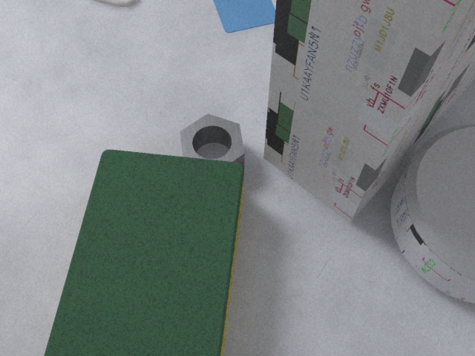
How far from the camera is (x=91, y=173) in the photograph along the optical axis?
280mm

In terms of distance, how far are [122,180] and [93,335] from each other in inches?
2.82

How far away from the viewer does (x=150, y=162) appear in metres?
0.247

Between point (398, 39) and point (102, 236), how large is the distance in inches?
5.84

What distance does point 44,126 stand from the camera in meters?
0.295

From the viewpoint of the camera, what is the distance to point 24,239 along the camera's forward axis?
0.262 metres

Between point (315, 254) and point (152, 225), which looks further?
point (315, 254)

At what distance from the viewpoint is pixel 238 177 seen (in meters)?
0.243

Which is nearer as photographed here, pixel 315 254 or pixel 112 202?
pixel 112 202

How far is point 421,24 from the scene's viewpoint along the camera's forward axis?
0.147 m

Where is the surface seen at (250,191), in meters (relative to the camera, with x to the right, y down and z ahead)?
(0.007, 0.007, 0.275)

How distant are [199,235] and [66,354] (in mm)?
72

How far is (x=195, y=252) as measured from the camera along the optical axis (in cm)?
22.5

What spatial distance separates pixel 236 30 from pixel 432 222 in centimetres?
17.5

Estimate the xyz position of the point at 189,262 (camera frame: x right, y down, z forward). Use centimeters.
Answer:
(-2.1, 3.7, 22.3)

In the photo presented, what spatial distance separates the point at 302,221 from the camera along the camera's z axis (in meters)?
0.266

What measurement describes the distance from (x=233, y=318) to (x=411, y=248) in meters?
0.091

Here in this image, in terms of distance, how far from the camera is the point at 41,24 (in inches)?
13.09

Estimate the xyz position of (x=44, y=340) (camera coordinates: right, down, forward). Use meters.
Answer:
(-0.090, 0.076, 0.239)

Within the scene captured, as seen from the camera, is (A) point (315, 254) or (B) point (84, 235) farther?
(A) point (315, 254)

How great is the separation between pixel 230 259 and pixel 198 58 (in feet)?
0.482
